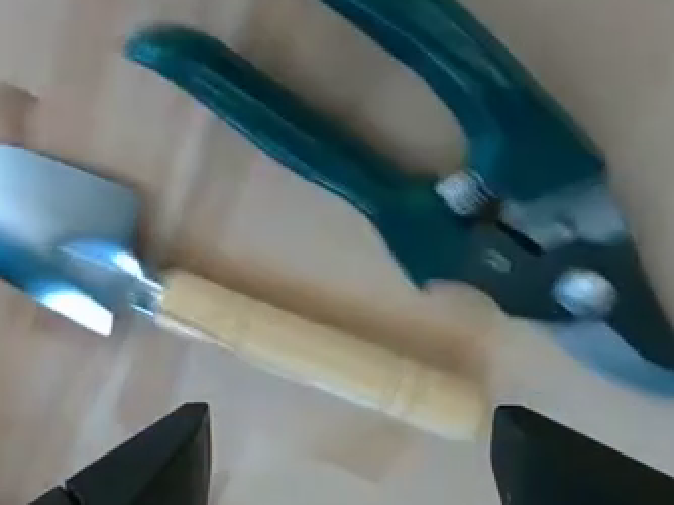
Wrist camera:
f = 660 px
Q: If the picture were gradually cropped from its left side, which of the wooden handle or the metal blade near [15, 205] would survive longer?
A: The wooden handle
Q: Suppose the wooden handle got nudged directly away from the metal blade. Would it move to the left or right in the image?
A: Right
Q: Reading the picture as a north-up map, is the wooden handle further north than the metal blade?
A: No
